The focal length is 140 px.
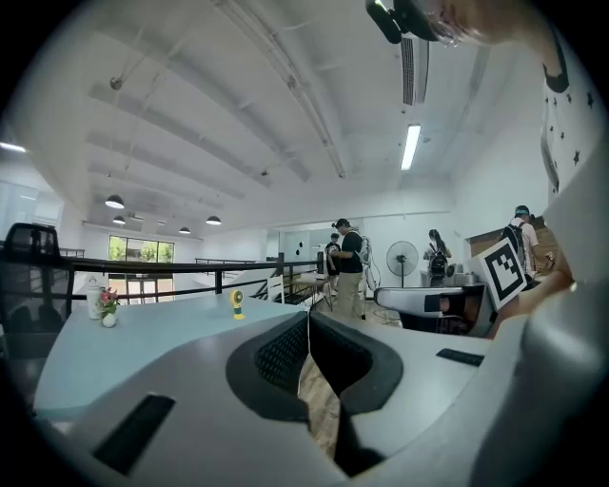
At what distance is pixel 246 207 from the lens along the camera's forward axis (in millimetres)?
5512

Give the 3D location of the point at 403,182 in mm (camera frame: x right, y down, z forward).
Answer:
(2631, -1584, 3241)

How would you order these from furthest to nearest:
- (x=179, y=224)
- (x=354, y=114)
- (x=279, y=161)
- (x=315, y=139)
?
(x=179, y=224)
(x=279, y=161)
(x=315, y=139)
(x=354, y=114)

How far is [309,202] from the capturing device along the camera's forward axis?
4461mm

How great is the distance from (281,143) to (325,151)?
1.081m

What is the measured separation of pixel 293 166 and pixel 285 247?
3749 mm

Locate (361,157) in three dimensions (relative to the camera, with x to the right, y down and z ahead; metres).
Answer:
(1.382, -2.085, 3.138)

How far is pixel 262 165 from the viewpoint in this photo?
151.56 inches

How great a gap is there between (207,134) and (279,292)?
11.891 feet

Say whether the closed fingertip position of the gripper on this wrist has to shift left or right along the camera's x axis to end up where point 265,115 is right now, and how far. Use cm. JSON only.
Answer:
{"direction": "left", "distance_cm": 73.8}

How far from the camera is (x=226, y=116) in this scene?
2.021m

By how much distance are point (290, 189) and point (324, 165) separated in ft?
5.072

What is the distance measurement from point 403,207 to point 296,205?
125.12 inches

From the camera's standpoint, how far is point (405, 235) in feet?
10.361

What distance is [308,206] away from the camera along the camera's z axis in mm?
4466

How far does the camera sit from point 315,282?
207.4 cm

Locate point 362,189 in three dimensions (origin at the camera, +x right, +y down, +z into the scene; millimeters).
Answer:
(1590, -1449, 3750)

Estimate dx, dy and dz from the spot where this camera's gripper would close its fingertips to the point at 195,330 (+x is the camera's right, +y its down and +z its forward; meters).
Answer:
(-0.497, 0.346, 0.377)

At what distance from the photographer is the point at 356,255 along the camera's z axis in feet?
6.624

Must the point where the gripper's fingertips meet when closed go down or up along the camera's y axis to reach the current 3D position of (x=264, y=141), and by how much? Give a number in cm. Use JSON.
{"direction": "up", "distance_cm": 217.9}

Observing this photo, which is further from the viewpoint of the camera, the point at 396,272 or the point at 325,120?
the point at 396,272

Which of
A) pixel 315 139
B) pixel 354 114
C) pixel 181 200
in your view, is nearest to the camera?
pixel 354 114

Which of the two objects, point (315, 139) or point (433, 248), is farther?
point (315, 139)

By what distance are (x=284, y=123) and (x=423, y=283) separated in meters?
4.438

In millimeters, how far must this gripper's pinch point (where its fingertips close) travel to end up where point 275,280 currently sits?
1808

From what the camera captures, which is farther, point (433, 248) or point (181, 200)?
point (181, 200)

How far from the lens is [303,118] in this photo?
220.6 cm
